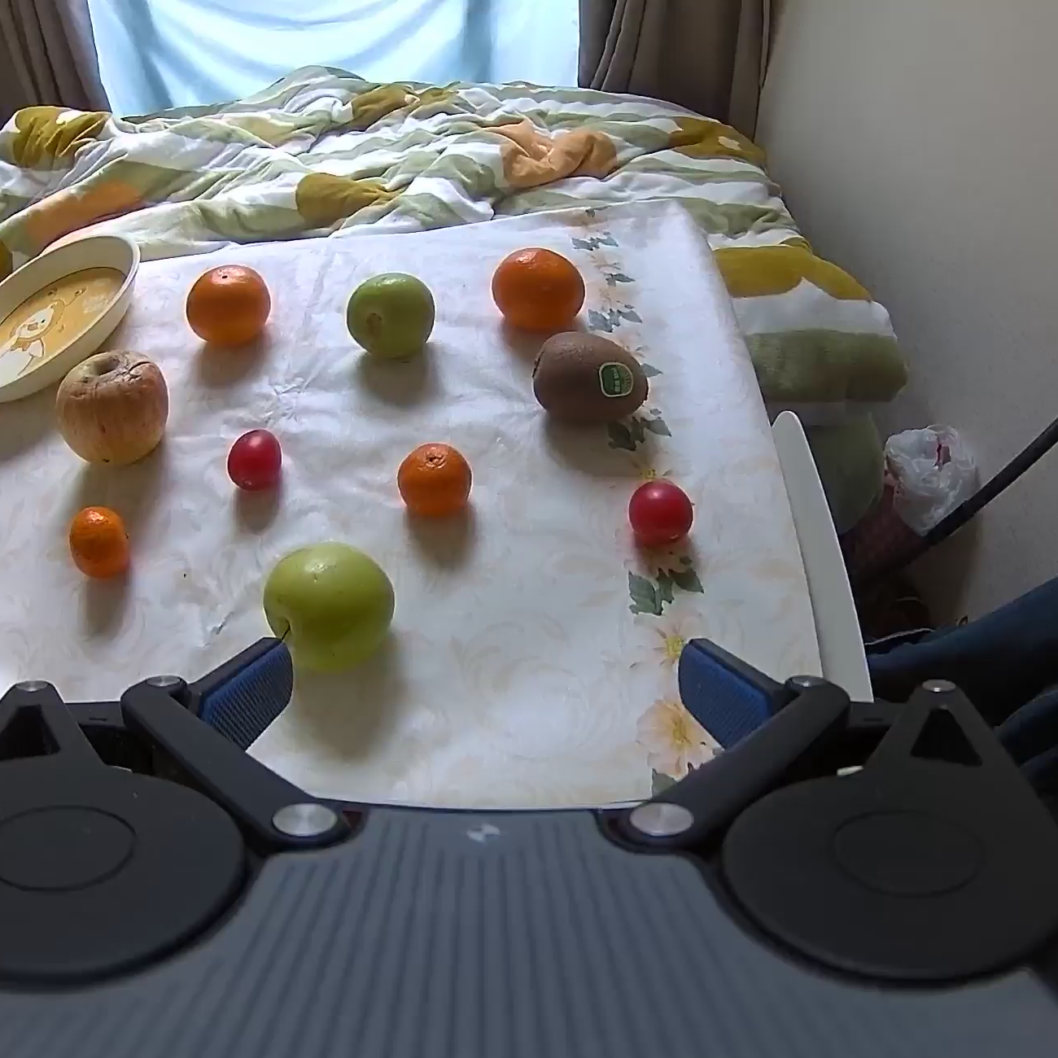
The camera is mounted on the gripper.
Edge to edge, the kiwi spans 2.4 inches.
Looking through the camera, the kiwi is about 11.9 inches away.
